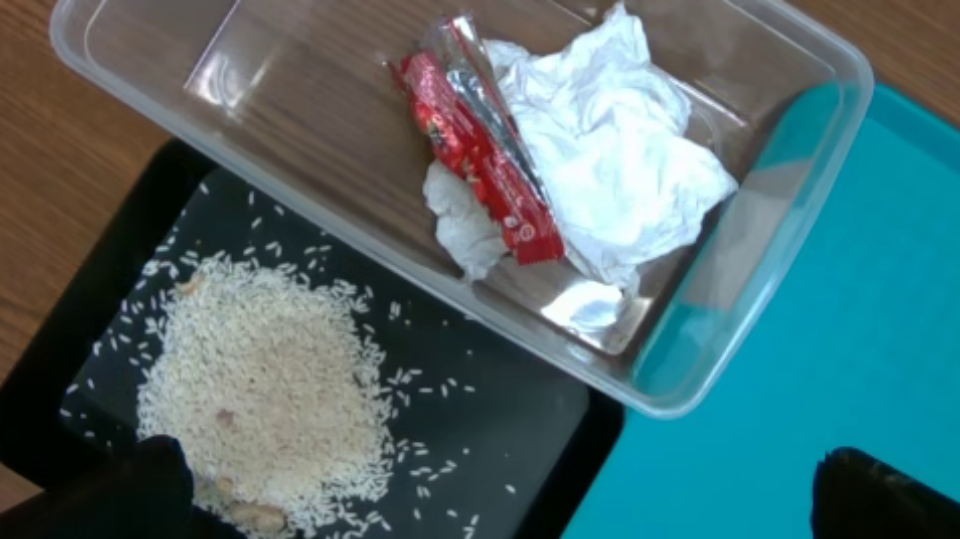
To put the red wrapper at the black tray at (536, 425), which way in the frame must it move? Answer with up or down.
Answer: Down.
Assess: is the red wrapper too wide for a finger spread of 9.5 cm? Write 1 for yes and 0 for no.
Answer: 0
